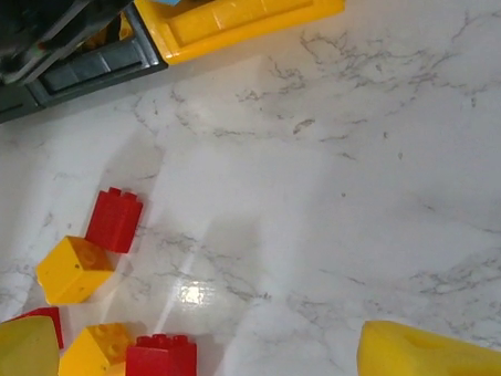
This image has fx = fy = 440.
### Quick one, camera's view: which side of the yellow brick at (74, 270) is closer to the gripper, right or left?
right

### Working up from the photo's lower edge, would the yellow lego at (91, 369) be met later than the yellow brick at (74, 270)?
no

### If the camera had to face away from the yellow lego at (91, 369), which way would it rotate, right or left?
right

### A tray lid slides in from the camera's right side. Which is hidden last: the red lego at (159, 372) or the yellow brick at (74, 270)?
the yellow brick

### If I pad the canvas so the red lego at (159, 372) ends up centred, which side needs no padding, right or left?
right

